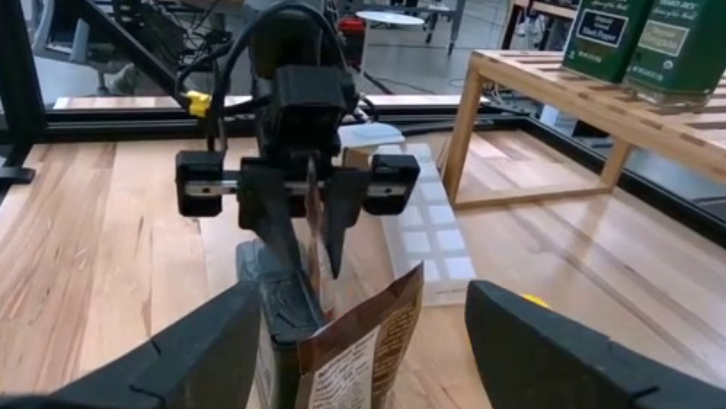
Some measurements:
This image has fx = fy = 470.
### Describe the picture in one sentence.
A black robotic gripper reaches toward a brown packet on a wooden tabletop, with green spice containers on a slatted wooden rack at the right.

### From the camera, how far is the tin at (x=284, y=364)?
The estimated depth of the tin at (x=284, y=364) from the camera is 22.6 centimeters.

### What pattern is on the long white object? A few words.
A grid of pale squares

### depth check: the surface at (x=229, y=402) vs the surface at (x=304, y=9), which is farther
Comparing the surface at (x=229, y=402) with the surface at (x=304, y=9), the object at greater depth is the surface at (x=304, y=9).

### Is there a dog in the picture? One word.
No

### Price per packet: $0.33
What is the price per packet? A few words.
$0.33

